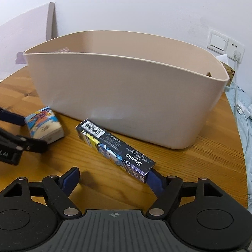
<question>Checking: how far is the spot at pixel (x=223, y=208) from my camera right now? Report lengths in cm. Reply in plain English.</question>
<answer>The estimated depth of the spot at pixel (x=223, y=208) from the camera is 5.0 cm.</answer>
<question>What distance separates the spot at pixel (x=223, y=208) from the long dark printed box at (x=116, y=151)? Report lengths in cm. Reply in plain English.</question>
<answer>The real-world distance between the spot at pixel (x=223, y=208) and the long dark printed box at (x=116, y=151) is approximately 12.9 cm.</answer>
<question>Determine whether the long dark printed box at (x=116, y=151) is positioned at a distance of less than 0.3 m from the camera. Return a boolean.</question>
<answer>true</answer>
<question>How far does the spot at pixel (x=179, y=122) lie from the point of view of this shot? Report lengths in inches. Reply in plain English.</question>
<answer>Measured from the camera, the spot at pixel (x=179, y=122) is 6.0 in away.</answer>
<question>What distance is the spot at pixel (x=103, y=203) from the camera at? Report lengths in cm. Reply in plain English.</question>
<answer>Relative to the camera, the spot at pixel (x=103, y=203) sits at a depth of 13.9 cm.</answer>
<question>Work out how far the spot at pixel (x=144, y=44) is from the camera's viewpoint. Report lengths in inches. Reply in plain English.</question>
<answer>The distance between the lens and the spot at pixel (x=144, y=44) is 11.1 in.</answer>
